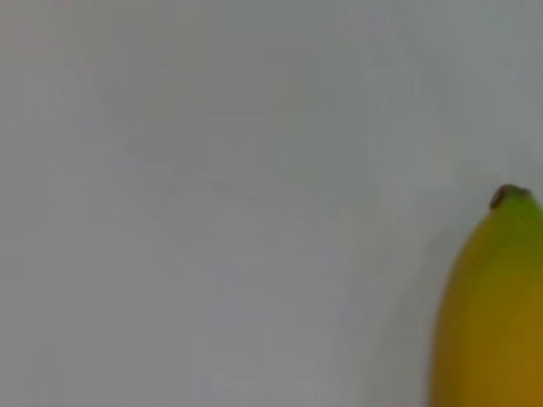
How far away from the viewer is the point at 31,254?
23.7 centimetres

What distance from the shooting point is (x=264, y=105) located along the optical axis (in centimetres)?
24.3

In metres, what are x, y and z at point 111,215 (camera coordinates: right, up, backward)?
(-0.038, -0.003, -0.238)

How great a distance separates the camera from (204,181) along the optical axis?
0.239 m

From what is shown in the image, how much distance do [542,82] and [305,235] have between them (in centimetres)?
6.9

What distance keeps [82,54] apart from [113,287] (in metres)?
0.061

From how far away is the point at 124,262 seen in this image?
235 millimetres

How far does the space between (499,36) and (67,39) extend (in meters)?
0.109

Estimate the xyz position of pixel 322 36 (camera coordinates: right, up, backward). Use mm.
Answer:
(13, 42, -247)

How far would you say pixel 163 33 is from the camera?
0.250 meters

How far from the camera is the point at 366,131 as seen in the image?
0.239 meters

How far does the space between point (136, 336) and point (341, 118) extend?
71 mm

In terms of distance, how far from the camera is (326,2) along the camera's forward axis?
0.817ft

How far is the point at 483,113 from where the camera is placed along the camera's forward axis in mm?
238

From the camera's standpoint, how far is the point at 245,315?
0.753ft

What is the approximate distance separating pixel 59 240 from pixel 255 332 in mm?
52

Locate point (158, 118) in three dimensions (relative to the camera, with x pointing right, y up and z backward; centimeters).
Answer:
(-2.8, 2.1, -24.4)
